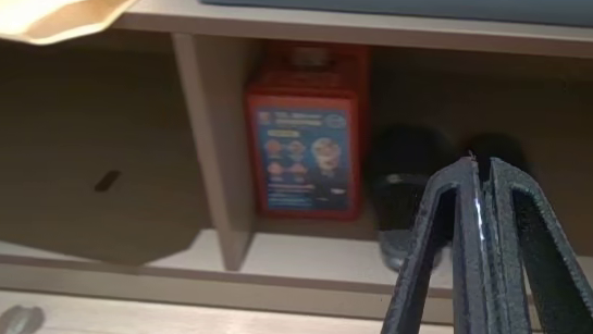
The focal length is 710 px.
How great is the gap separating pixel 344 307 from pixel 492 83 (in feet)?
1.601

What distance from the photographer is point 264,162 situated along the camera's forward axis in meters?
0.926

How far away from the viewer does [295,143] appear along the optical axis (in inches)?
35.45

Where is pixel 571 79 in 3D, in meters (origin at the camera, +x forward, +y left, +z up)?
(1.153, -0.465, 0.149)

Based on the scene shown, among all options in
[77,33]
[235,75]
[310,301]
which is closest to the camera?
[77,33]

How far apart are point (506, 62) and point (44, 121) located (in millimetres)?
748

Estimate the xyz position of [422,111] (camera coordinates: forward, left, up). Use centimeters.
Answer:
(112.2, -20.3, 8.8)

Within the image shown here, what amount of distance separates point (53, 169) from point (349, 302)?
485 millimetres

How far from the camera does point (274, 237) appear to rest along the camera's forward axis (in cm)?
95.0

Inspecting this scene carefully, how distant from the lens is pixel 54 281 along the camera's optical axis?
0.991m

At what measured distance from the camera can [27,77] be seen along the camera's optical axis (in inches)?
50.14

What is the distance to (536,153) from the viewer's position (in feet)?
3.377

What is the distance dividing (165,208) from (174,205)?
1.2cm

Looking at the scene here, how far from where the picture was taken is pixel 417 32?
2.156 feet

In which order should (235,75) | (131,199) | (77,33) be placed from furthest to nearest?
(131,199)
(235,75)
(77,33)

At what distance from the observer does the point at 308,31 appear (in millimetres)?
683

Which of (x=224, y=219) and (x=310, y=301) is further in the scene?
(x=310, y=301)

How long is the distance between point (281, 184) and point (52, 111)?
1.497 feet

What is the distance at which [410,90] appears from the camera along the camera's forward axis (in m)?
1.168

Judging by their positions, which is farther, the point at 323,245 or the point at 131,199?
the point at 131,199

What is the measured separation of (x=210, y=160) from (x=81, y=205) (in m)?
0.311

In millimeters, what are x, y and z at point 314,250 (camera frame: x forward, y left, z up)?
(927, -27, -109)
